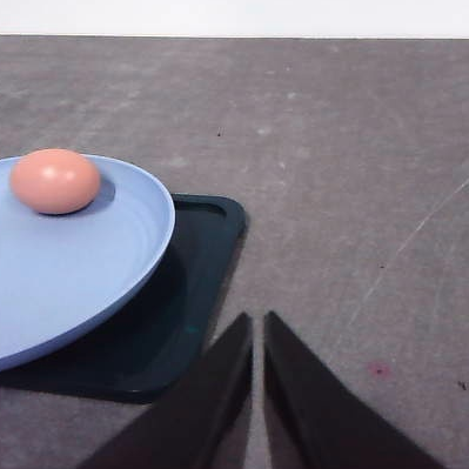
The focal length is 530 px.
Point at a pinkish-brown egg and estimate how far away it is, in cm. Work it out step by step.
Pixel: (55, 181)
Opposite edges: (54, 148), (54, 213)
Size in pixels = 213 − 148 = 65 px
Actual size ≈ 4.2 cm
Depth = focal length × actual size / size in pixels = 530 × 4.2 / 65 = 34.2 cm
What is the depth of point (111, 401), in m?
0.248
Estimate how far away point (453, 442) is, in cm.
22.4
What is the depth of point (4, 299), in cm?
29.6
